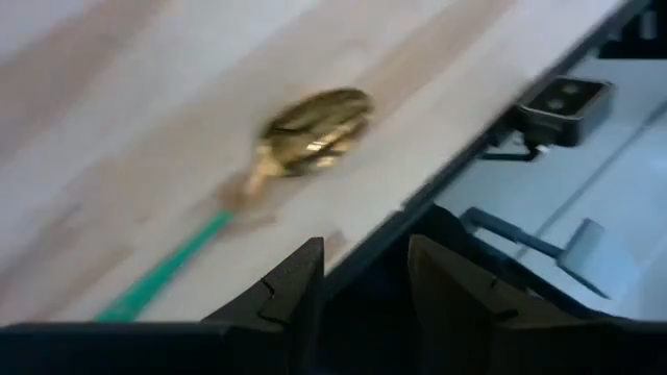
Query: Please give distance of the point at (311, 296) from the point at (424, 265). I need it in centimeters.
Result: 3.2 cm.
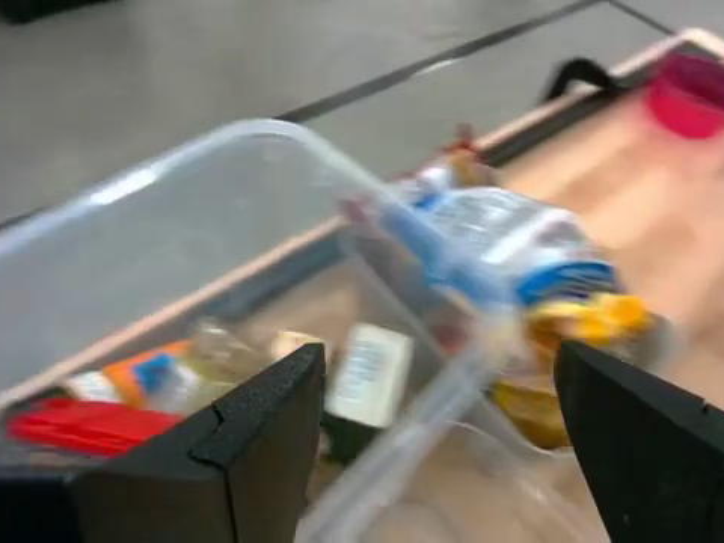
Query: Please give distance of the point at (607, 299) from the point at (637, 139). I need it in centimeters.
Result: 36.7 cm.
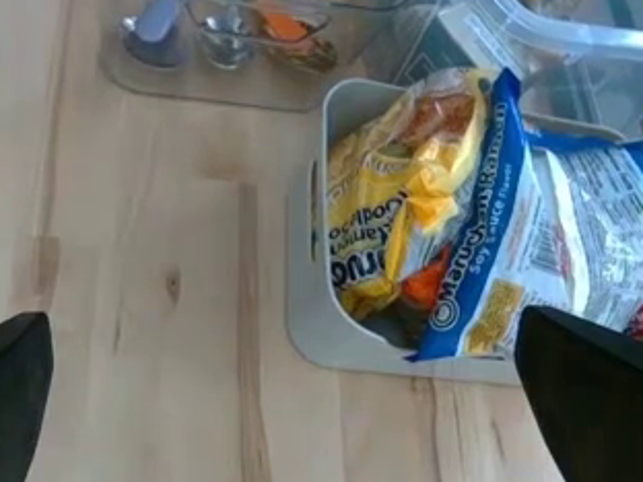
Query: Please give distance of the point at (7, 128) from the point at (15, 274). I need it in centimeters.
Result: 8.8 cm.
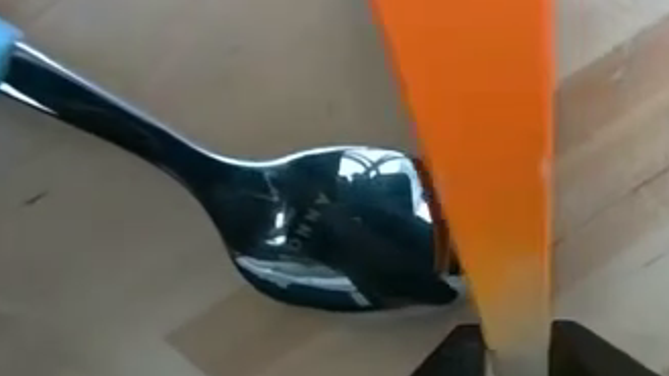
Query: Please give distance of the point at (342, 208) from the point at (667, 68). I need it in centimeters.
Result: 4.8 cm.
